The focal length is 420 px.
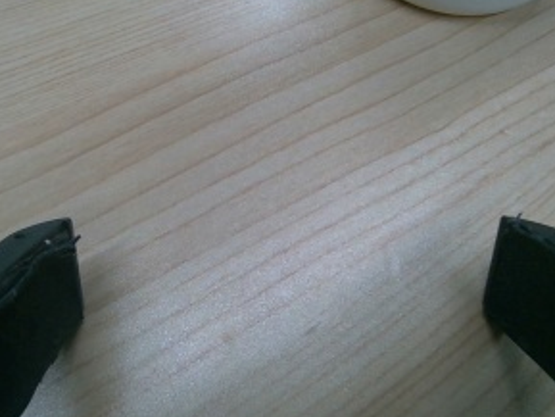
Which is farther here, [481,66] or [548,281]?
[481,66]

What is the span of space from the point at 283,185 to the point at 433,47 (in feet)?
0.263

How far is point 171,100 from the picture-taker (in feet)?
0.429

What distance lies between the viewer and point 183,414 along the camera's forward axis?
96 millimetres

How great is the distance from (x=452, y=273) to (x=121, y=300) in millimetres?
89

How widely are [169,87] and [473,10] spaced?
0.374 feet

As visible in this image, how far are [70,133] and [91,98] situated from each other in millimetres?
14

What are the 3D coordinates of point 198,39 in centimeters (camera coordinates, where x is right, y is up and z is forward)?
(-2.7, 5.9, 14.2)

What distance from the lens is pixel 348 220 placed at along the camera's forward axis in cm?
12.2

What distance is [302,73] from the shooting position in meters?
0.142

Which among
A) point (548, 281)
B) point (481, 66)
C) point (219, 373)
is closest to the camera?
point (548, 281)

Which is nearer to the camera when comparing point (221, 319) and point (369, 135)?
point (221, 319)

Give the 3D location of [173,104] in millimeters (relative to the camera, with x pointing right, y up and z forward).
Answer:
(-33, 33, 130)

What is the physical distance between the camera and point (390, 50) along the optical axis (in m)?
0.152

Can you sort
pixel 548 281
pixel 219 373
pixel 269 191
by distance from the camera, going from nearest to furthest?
1. pixel 548 281
2. pixel 219 373
3. pixel 269 191

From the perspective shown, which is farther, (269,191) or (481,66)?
(481,66)

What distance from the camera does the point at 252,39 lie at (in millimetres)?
146

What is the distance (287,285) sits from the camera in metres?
0.112

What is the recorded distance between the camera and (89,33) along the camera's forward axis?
0.137 meters

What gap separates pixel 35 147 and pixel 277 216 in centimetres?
7.4

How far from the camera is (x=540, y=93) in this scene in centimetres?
15.0

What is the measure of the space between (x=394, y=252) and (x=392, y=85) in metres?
0.060

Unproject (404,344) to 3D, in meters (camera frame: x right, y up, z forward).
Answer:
(0.032, -0.035, 0.109)
